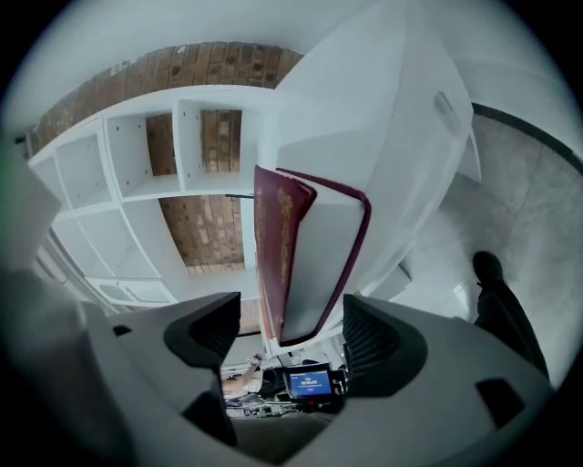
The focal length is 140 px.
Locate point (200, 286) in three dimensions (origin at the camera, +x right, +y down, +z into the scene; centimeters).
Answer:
(-61.6, 38.5, 81.1)

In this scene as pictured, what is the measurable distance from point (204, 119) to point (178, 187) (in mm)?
341

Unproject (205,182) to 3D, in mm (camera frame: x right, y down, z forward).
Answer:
(-293, -165, 416)

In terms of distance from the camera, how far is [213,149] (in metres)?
0.539

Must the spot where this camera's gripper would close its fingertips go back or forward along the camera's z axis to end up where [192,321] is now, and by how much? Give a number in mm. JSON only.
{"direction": "back", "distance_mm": 62}

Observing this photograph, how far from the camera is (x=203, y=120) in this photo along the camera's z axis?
0.439 metres

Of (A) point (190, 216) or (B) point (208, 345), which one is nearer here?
(B) point (208, 345)

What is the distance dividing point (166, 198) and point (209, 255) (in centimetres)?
47.4

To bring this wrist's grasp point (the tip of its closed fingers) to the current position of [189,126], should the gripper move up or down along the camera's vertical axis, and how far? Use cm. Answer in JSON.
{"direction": "up", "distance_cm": 39.5}

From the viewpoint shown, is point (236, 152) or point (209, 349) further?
point (236, 152)

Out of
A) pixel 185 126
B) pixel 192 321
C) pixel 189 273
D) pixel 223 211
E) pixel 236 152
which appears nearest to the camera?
pixel 192 321

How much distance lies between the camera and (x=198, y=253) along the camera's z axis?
83.9 centimetres

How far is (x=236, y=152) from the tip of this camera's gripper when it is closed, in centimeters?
68.4

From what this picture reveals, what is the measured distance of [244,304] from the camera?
1433 millimetres

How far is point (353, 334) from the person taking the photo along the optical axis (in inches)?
2.56

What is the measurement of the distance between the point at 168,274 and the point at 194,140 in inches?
26.89

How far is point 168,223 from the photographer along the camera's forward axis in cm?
65.3

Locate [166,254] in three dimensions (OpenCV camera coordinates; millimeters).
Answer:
(-678, 127, 596)

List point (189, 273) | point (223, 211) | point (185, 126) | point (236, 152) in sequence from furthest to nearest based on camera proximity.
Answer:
point (189, 273) > point (223, 211) > point (236, 152) > point (185, 126)

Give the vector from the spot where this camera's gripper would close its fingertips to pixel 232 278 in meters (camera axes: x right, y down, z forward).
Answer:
(-0.395, 0.280, 0.783)

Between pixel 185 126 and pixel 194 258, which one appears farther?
pixel 194 258

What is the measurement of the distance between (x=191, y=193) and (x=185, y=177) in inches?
2.29

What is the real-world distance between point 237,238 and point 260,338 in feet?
7.773

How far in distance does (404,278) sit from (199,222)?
119.4 centimetres

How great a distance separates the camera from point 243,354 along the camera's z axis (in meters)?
1.876

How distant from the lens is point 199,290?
2.596 ft

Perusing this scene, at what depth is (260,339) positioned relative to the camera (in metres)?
2.143
